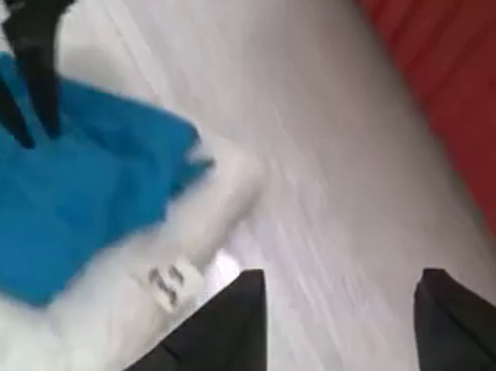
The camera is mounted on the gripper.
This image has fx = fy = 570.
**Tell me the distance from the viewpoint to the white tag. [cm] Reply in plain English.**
Roughly 44.6 centimetres.

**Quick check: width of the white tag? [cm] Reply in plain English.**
I'd estimate 3.8 centimetres.

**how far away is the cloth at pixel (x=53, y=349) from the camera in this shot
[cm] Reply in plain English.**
Its depth is about 41.1 centimetres.

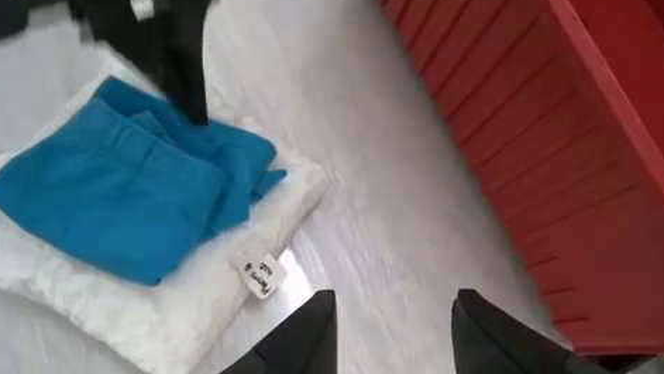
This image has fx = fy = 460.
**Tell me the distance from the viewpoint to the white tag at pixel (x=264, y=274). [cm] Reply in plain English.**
Roughly 43.9 centimetres.

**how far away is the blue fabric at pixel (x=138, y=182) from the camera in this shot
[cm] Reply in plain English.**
Its depth is about 38.0 centimetres.

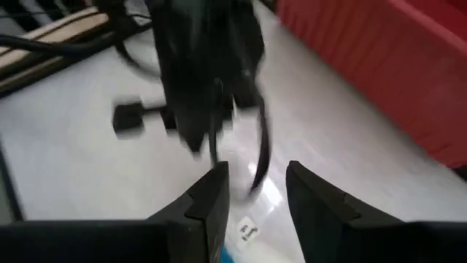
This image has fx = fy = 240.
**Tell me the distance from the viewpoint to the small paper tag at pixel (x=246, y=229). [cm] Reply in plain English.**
Roughly 42.8 centimetres.

